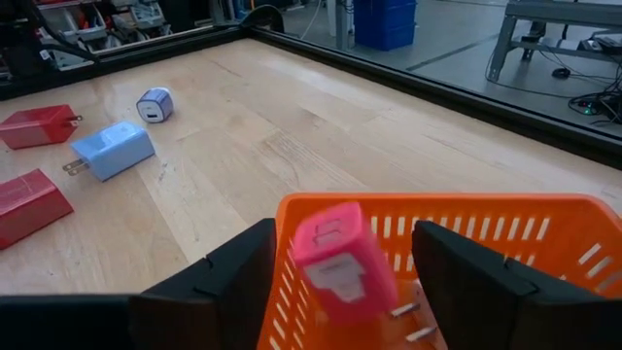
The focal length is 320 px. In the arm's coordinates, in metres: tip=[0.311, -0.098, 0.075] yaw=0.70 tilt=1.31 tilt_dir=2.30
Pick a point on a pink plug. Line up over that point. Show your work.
Pink plug: pixel (342, 255)
Where the gripper would land: (346, 267)
Offset right in the image: about -0.001 m
Offset up in the image: about 0.002 m
Image right, in the arm's axes = (cos(yaw), sin(yaw)) = (cos(0.70), sin(0.70)) = (0.765, 0.644)
Image up, in the arm's axes = (-sin(yaw), cos(yaw)) = (-0.644, 0.765)
Move = offset right * image right + offset up * image up = -0.001 * (0.765, 0.644) + 0.002 * (-0.644, 0.765) = (-0.002, 0.001) m
Target = tip + move = (0.311, -0.098) + (-0.002, 0.001) = (0.309, -0.097) m
Distance to move = sqrt((-0.002)^2 + 0.001^2) = 0.002 m
Lined up before the move (within 0.02 m)? 0.002 < 0.02, so yes
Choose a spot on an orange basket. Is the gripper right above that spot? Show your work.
Orange basket: pixel (544, 242)
Where the gripper would land: (346, 267)
Offset right in the image: about 0.102 m
Offset up in the image: about 0.033 m
Image right, in the arm's axes = (cos(yaw), sin(yaw)) = (cos(0.70), sin(0.70)) = (0.765, 0.644)
Image up, in the arm's axes = (-sin(yaw), cos(yaw)) = (-0.644, 0.765)
Move = offset right * image right + offset up * image up = 0.102 * (0.765, 0.644) + 0.033 * (-0.644, 0.765) = (0.057, 0.091) m
Target = tip + move = (0.311, -0.098) + (0.057, 0.091) = (0.368, -0.007) m
Distance to move = sqrt(0.057^2 + 0.091^2) = 0.107 m
Lined up (within 0.02 m)? 0.107 >= 0.02, so no
